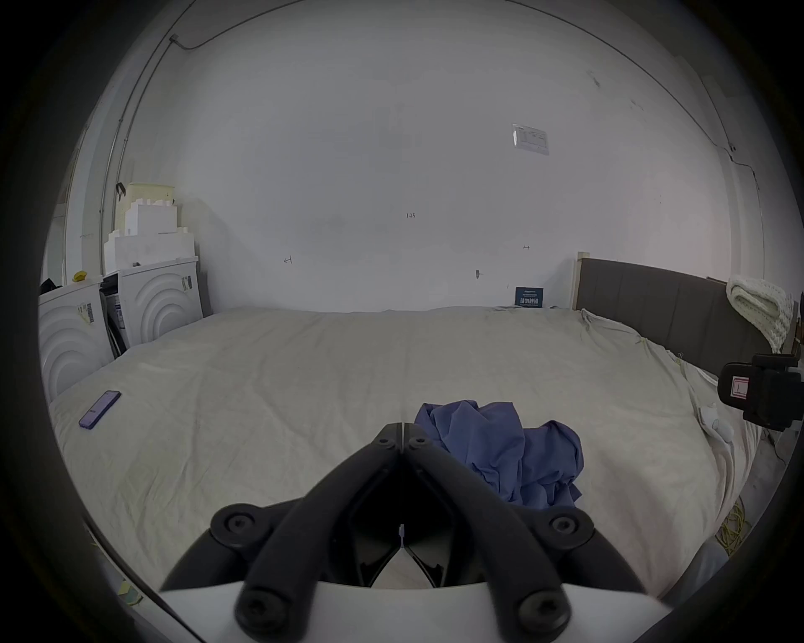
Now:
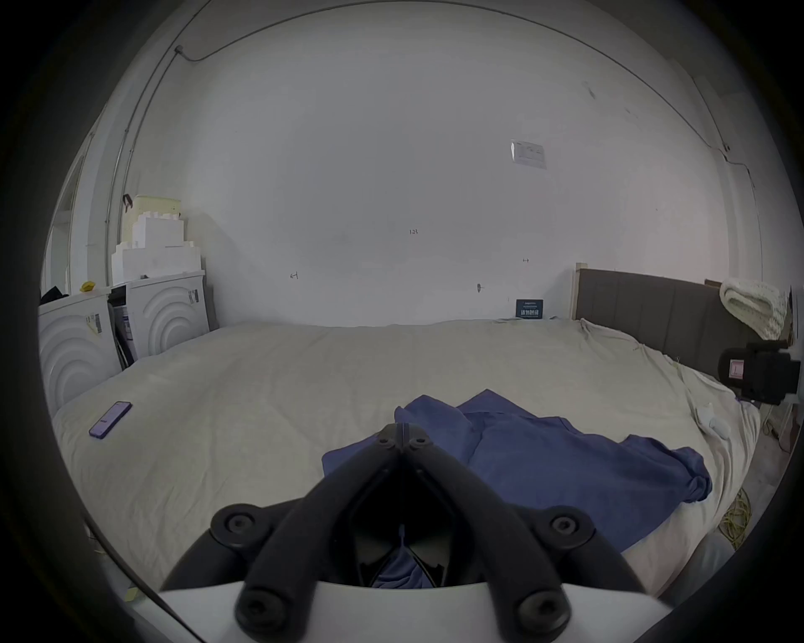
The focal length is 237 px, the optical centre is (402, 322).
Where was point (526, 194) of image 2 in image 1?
[528, 181]
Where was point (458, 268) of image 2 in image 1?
[456, 254]
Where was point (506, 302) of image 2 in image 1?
[505, 289]
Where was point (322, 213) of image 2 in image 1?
[317, 196]
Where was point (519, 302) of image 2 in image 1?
[518, 289]
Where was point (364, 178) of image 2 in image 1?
[361, 161]
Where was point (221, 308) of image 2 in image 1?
[215, 294]
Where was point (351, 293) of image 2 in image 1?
[346, 278]
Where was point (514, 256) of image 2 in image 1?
[515, 243]
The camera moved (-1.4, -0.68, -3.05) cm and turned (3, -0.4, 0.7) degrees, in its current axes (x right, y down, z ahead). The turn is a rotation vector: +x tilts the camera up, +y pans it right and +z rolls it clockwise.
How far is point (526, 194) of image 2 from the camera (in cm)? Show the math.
Same point in image 1: (528, 181)
Lens distortion: too large to triangulate
Depth by eye ≈ 106.6 cm
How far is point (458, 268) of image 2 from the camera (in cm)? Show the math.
Same point in image 1: (456, 254)
Lens distortion: small
With the camera's turn undone = (456, 254) rotated by (-3, 0.4, -0.7) degrees = (456, 266)
Disparity in x = 456 - 458 = -2 px, too small to triangulate
Depth by eye ≈ 117.1 cm
